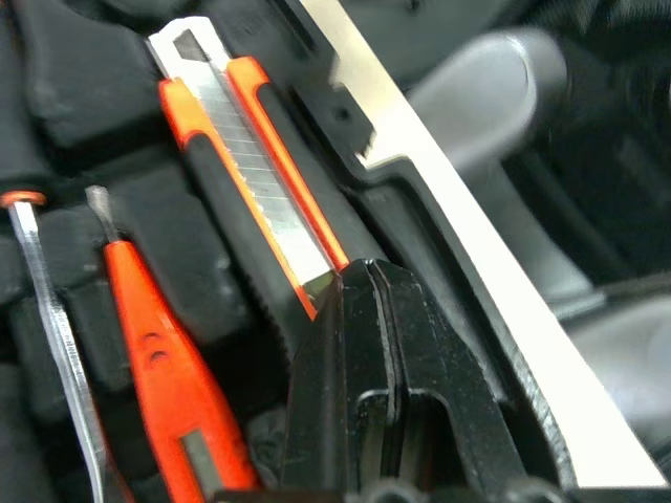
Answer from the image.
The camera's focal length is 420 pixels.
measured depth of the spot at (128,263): 0.101 m
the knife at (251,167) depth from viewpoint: 0.112 m
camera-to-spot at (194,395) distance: 0.093 m
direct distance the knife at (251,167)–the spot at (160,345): 0.051 m
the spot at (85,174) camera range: 0.123 m
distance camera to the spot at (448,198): 0.134 m
